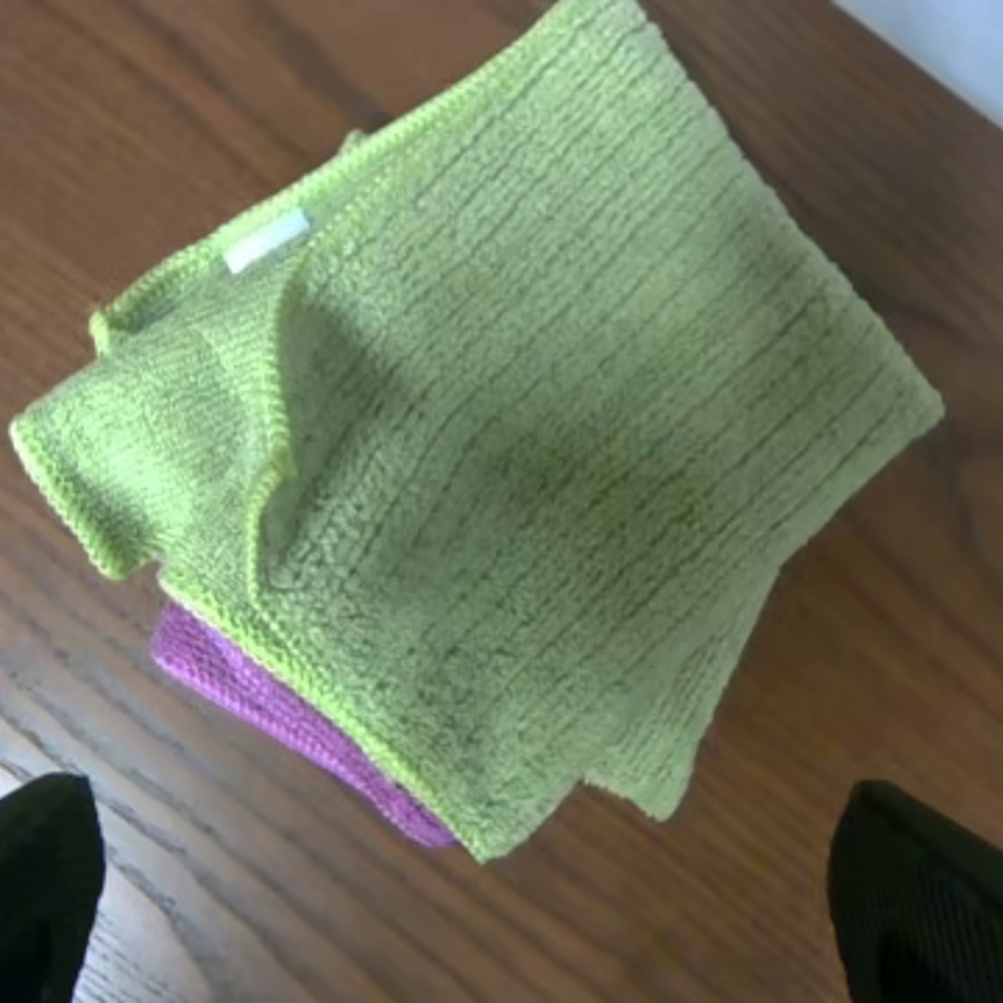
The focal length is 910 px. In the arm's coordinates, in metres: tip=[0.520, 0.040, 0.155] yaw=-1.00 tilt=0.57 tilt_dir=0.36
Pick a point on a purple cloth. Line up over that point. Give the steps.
Purple cloth: at (201, 656)
Spot straight below the gripper: (396, 720)
Error right in the image ≈ -0.042 m
Error up in the image ≈ 0.010 m
Image right, in the arm's axes = (cos(yaw), sin(yaw)) = (cos(-1.00), sin(-1.00)) = (0.540, -0.841)
Image up, in the arm's axes = (-sin(yaw), cos(yaw)) = (0.841, 0.540)
Move = error right · image right + error up · image up = -0.042 · (0.540, -0.841) + 0.010 · (0.841, 0.540) = (-0.014, 0.041) m
Goal = tip + move = (0.520, 0.040) + (-0.014, 0.041) = (0.506, 0.081) m
Length of the move = √((-0.014)² + 0.041²) = 0.043 m
Lined up before moving (within 0.02 m)? 0.043 ≥ 0.02, so no
